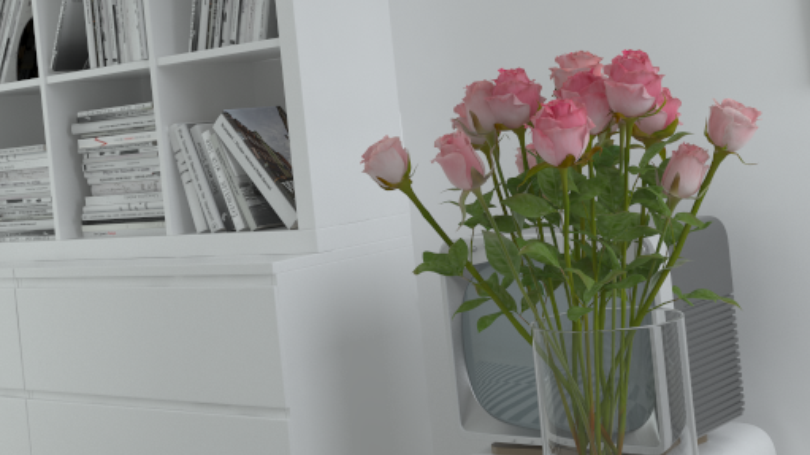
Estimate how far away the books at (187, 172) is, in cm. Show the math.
Edge pixels: (175, 123), (202, 233)
Actual span: about 24.6 cm
Apparent span = sqrt((202 - 175)^2 + (233 - 123)^2) = 113 px
Focal length: about 1410 px
Distance = focal length * actual span / apparent span = 1410 * 24.6 / 113 = 307.0 cm
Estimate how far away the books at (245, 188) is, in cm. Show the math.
Edge pixels: (209, 133), (279, 227)
Actual span: about 24.7 cm
Apparent span = sqrt((279 - 209)^2 + (227 - 133)^2) = 117 px
Distance = focal length * actual span / apparent span = 1410 * 24.7 / 117 = 297.7 cm
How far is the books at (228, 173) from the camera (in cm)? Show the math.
Edge pixels: (207, 127), (246, 229)
Actual span: about 23.3 cm
Apparent span = sqrt((246 - 207)^2 + (229 - 127)^2) = 109 px
Distance = focal length * actual span / apparent span = 1410 * 23.3 / 109 = 301.4 cm
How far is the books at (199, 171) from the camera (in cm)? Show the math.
Edge pixels: (178, 123), (217, 232)
Actual span: about 24.8 cm
Apparent span = sqrt((217 - 178)^2 + (232 - 123)^2) = 116 px
Distance = focal length * actual span / apparent span = 1410 * 24.8 / 116 = 301.4 cm
